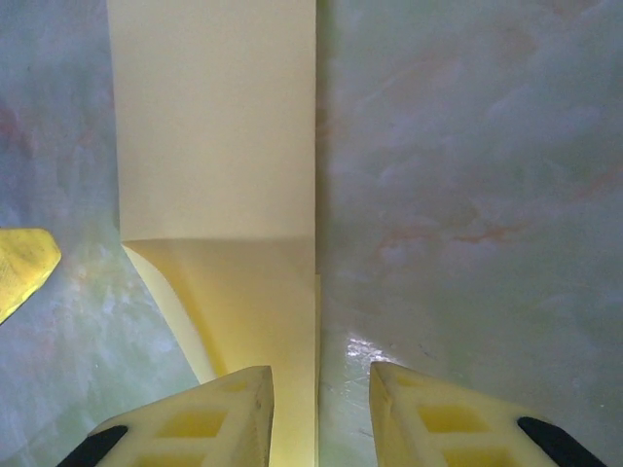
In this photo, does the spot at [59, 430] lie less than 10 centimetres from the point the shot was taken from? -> no
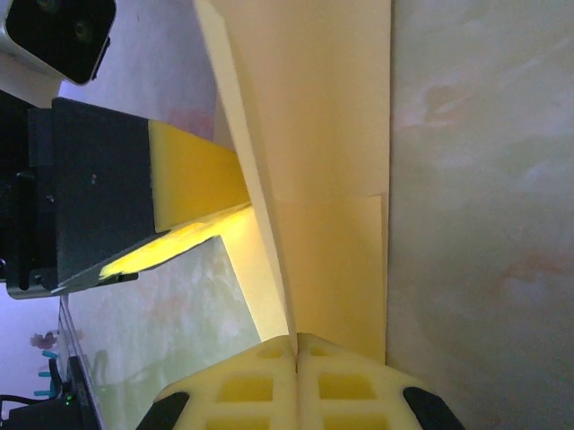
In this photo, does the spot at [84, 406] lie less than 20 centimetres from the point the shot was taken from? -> no
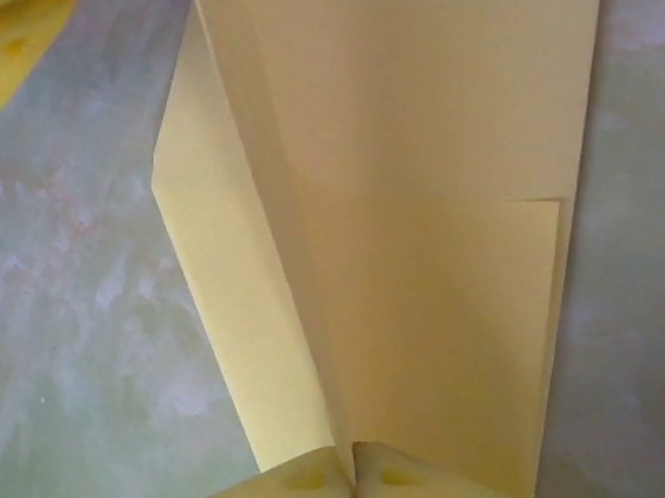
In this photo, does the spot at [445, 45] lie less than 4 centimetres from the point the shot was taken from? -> no
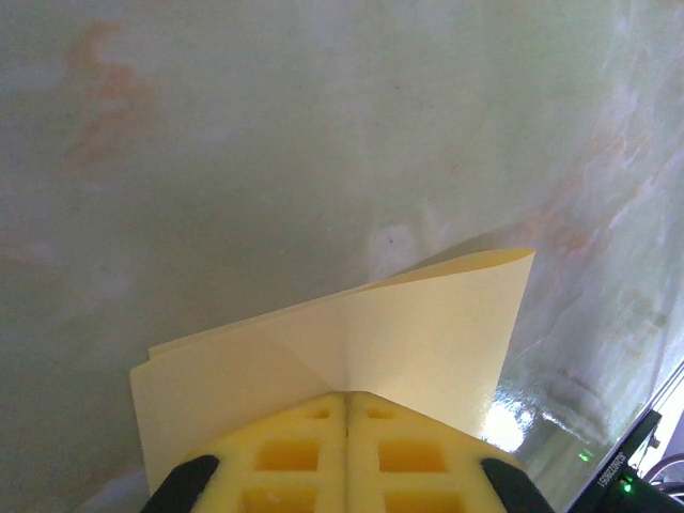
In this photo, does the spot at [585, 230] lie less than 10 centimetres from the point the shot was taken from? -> no
